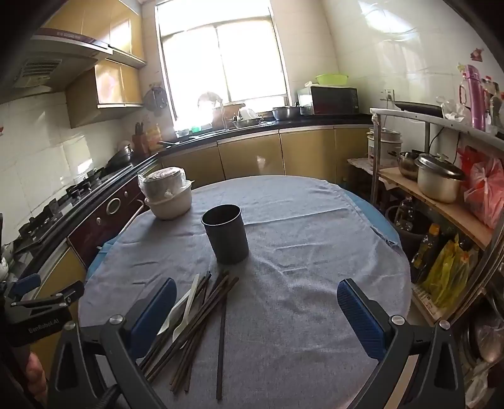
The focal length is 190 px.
the dark cylindrical utensil holder width estimate	7.2 cm
farthest of the dark cylindrical utensil holder and the dark chopstick seen at [224, 300]	The dark cylindrical utensil holder
longest extent of the dark cylindrical utensil holder	12.1 cm
Euclidean the dark chopstick seen at [224, 300]–the dark cylindrical utensil holder seen at [226, 250]	9.8 cm
